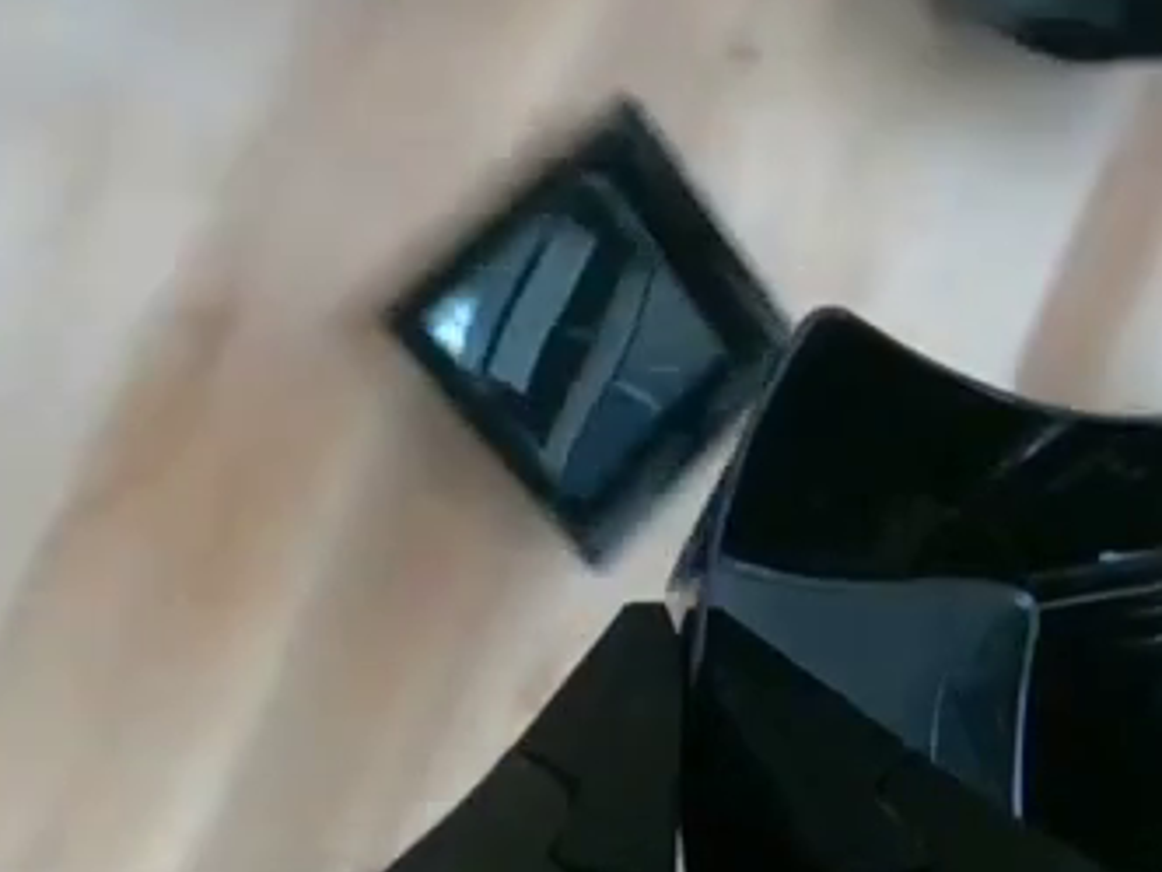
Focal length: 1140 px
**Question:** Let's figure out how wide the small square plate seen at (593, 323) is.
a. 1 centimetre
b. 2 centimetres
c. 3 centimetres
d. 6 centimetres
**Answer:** d.

